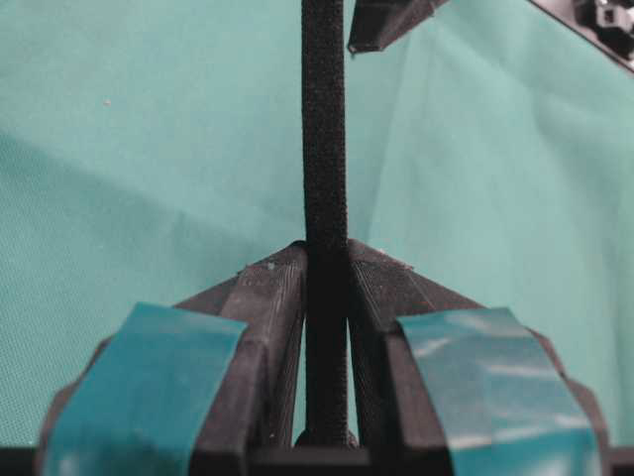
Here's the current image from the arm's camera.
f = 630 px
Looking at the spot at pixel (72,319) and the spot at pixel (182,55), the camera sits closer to the spot at pixel (72,319).
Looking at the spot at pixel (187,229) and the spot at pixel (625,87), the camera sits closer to the spot at pixel (187,229).
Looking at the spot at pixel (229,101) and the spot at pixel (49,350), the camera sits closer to the spot at pixel (49,350).
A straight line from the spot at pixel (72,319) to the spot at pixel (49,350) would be 0.015 meters long.
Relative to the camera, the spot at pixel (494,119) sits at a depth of 0.468 meters.
